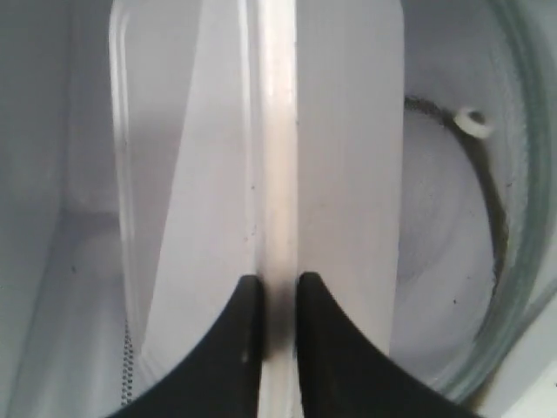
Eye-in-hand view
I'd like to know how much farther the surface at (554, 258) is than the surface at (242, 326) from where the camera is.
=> around 2.1 inches
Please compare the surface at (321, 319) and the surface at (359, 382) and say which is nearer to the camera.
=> the surface at (359, 382)
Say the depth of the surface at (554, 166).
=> around 5.6 inches
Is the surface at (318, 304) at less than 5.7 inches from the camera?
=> yes
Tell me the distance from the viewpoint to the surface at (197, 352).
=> around 3.1 inches
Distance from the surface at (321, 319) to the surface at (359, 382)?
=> around 0.9 inches
